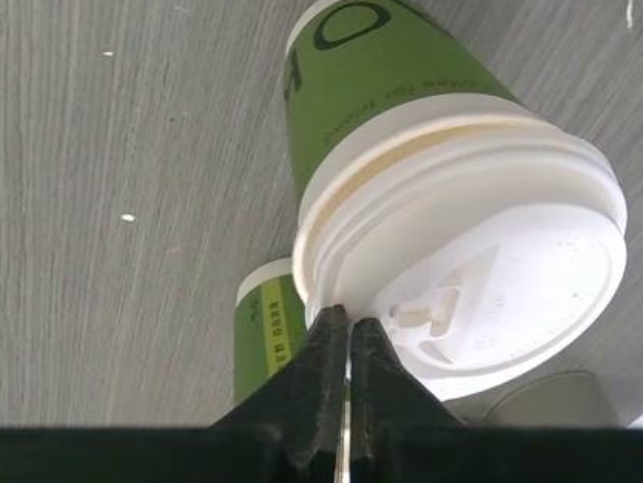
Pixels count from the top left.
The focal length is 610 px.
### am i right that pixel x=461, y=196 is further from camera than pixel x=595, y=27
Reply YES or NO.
NO

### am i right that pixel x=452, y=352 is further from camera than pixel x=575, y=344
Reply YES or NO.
NO

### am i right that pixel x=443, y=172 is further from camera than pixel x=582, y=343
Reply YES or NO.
NO

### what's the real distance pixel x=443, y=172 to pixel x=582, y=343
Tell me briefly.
Straight line: 0.378 metres.

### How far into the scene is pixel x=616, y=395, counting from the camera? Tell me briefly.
Estimated at 0.537 metres.

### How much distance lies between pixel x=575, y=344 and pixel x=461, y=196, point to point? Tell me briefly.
0.374 metres or so.

